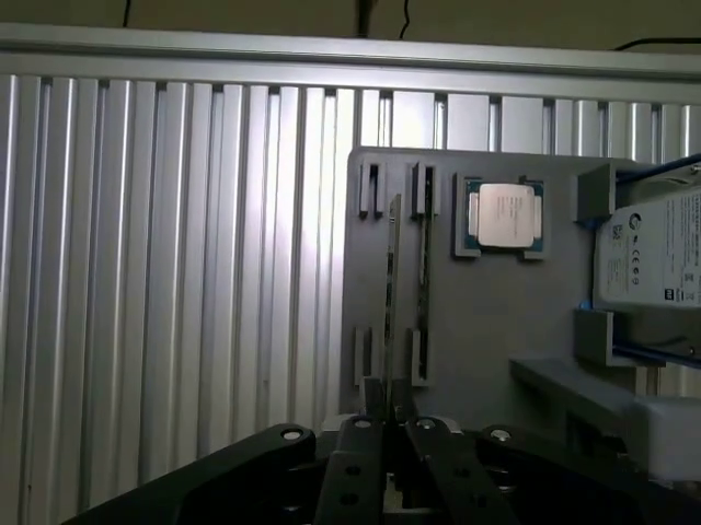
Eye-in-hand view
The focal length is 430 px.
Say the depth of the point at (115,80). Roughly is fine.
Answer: Approximately 30cm
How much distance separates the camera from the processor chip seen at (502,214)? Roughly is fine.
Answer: Approximately 28cm
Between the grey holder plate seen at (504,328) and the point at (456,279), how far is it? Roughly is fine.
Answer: Approximately 5cm
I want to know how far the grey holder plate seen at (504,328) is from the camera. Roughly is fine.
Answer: Approximately 30cm
